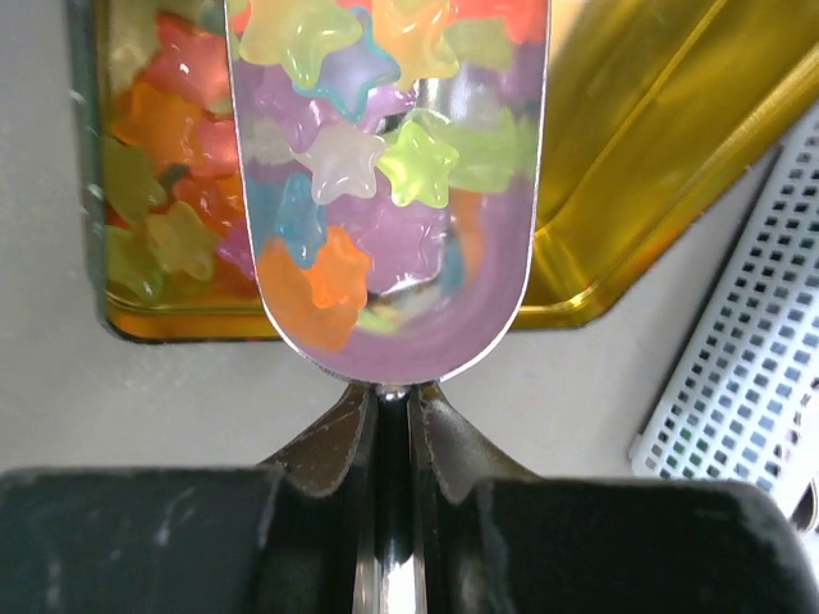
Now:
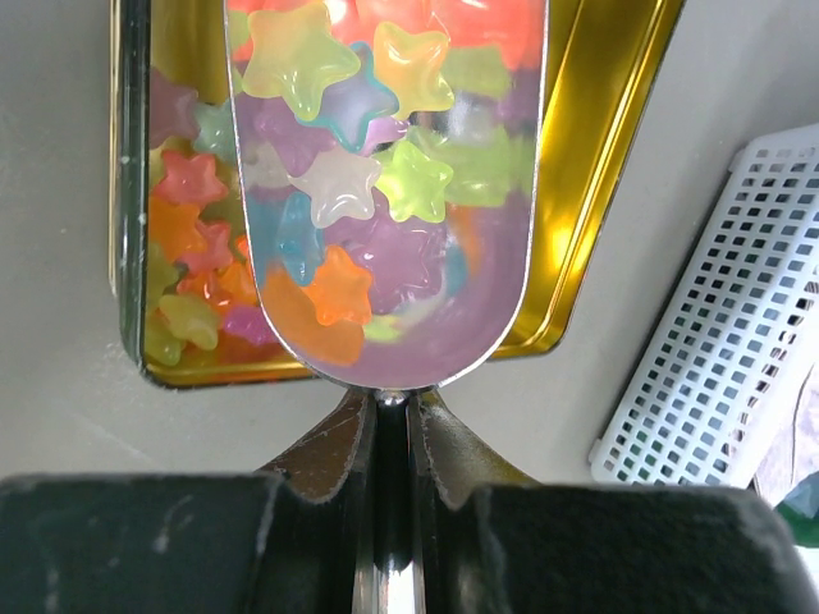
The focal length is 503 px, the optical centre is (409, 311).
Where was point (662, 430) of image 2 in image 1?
[707, 428]
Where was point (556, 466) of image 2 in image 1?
[593, 460]
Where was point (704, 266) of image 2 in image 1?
[753, 252]
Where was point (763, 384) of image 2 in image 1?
[817, 381]
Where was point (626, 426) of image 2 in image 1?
[668, 422]
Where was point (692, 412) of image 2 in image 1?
[741, 410]
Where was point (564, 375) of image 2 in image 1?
[601, 373]
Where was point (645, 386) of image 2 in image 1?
[688, 381]
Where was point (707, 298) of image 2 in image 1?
[756, 287]
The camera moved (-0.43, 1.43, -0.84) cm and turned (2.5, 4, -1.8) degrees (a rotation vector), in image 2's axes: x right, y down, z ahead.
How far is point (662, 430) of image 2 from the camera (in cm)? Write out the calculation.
Match in image 1: (707, 428)
Lens distortion: small
Corrected for the turn = (707, 428) rotated by (-2.5, -4, 1.8) degrees = (660, 455)
Parallax in y = 455 - 430 = 25 px
Pixels from centre = 455 - 311 = 144 px
Depth = (focal length × move down - pixels from centre × move ahead) / parallax = (503 × 1.43 - 144 × (-0.84)) / 25 = (719.29 - (-120.96)) / 25 = 840.25 / 25 = 33.6 cm
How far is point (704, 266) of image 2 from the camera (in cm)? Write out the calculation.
Match in image 1: (753, 252)
Lens distortion: small
Corrected for the turn = (753, 252) rotated by (-2.5, -4, 1.8) degrees = (704, 286)
Parallax in y = 286 - 266 = 20 px
Pixels from centre = 286 - 311 = -25 px
Depth = (focal length × move down - pixels from centre × move ahead) / parallax = (503 × 1.43 - (-25) × (-0.84)) / 20 = (719.29 - 21) / 20 = 698.29 / 20 = 34.9 cm
